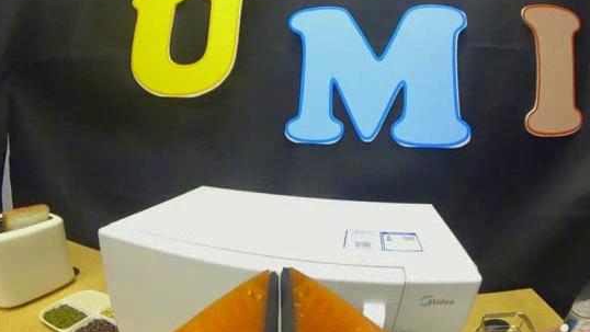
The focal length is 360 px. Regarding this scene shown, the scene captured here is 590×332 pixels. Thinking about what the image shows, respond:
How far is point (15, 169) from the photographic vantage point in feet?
2.669

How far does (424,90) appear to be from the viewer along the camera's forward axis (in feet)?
1.998

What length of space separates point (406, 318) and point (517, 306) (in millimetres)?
465

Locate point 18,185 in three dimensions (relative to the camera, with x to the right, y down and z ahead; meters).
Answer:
(-0.803, 0.093, 0.823)

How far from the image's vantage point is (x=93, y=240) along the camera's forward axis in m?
0.811

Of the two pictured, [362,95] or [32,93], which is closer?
[362,95]

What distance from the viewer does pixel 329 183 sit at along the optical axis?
67.1cm

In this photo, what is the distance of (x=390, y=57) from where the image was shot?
615mm

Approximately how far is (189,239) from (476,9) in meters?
0.664

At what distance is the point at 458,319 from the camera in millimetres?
281

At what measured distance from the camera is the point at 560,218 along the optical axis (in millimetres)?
579

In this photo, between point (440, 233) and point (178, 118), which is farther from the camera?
point (178, 118)

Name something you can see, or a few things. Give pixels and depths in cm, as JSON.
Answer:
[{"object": "white microwave", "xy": [285, 258], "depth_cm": 33.4}]

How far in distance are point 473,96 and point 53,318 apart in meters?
0.860

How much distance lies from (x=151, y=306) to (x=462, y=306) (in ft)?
1.005

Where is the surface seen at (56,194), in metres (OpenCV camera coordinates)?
(-0.632, 0.106, 0.808)

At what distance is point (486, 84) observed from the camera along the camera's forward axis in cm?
58.4

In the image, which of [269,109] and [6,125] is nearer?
[269,109]
